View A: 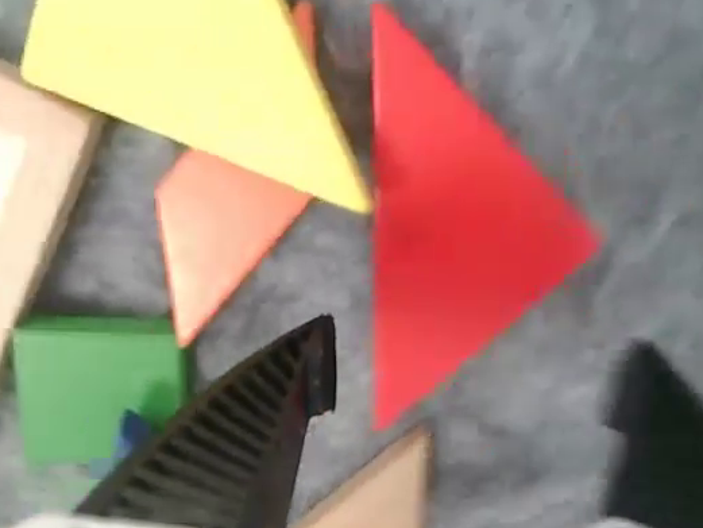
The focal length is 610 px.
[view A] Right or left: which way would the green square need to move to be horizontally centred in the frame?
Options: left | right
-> right
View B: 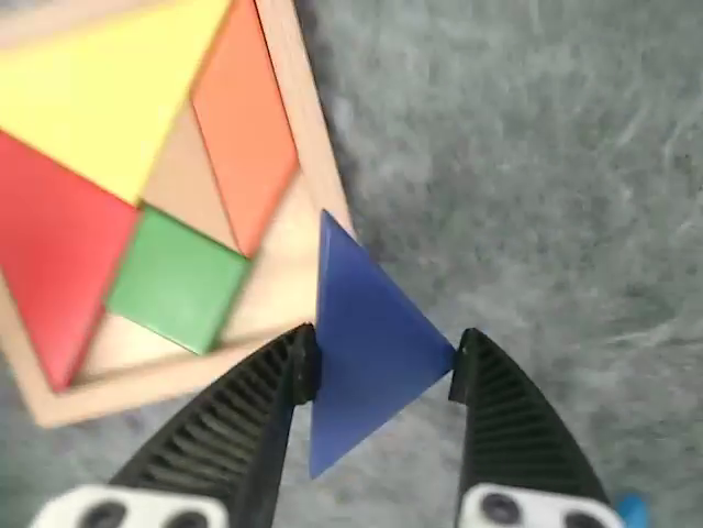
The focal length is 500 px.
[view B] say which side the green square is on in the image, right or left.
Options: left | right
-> left
